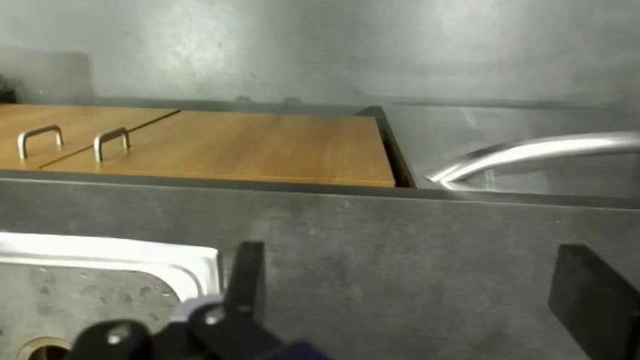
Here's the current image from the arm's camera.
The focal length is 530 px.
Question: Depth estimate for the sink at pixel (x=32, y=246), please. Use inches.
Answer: 21.0 inches.

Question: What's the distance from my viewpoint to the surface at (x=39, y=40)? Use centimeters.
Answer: 138.3 centimeters.

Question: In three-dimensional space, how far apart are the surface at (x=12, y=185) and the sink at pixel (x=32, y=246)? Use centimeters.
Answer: 6.5 centimeters.

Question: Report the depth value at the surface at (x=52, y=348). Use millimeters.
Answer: 744 millimeters.

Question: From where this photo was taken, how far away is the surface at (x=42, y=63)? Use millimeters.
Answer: 1397 millimeters.

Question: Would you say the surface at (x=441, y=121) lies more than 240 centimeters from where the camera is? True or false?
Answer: False.

